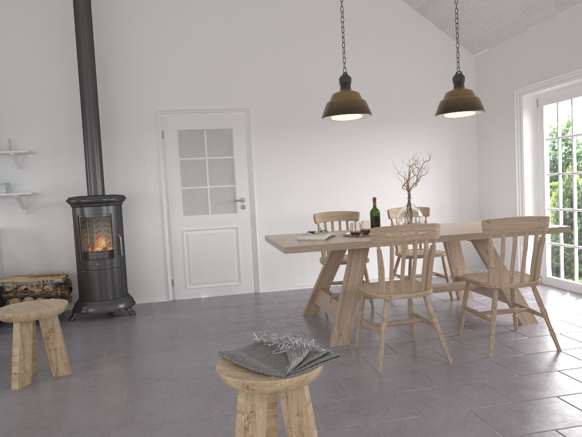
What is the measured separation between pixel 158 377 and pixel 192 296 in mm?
2381

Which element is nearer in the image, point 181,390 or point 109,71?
point 181,390

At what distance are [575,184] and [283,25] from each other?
3.45 meters

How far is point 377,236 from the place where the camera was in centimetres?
312

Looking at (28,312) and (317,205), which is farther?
(317,205)

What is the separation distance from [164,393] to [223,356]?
43.3 inches

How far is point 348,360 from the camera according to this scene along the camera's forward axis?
335cm

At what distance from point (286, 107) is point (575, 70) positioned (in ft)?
9.34

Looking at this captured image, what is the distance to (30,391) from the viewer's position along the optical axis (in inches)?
122

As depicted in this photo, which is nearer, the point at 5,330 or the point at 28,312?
the point at 28,312

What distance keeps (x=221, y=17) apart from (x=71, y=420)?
4.32 m

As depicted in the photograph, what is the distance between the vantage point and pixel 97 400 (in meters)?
2.90

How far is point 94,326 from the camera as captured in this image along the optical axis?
4587mm

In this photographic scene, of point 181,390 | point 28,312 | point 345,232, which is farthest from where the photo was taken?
point 345,232

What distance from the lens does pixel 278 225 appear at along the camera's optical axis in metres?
5.72

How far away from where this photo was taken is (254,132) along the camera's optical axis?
18.4 ft

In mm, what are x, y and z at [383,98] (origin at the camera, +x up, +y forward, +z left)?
(1402, 5877, -1077)

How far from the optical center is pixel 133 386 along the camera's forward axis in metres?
3.09

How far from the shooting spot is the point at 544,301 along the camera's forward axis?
4632mm

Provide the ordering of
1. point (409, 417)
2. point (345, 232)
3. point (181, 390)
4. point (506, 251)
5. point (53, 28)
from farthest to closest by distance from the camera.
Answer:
point (506, 251), point (53, 28), point (345, 232), point (181, 390), point (409, 417)

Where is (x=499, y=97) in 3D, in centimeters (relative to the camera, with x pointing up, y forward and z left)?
(135, 564, -233)

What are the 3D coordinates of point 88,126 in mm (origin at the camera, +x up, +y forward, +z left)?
(885, 4862, 1949)

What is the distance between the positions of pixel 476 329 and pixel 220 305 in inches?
98.0
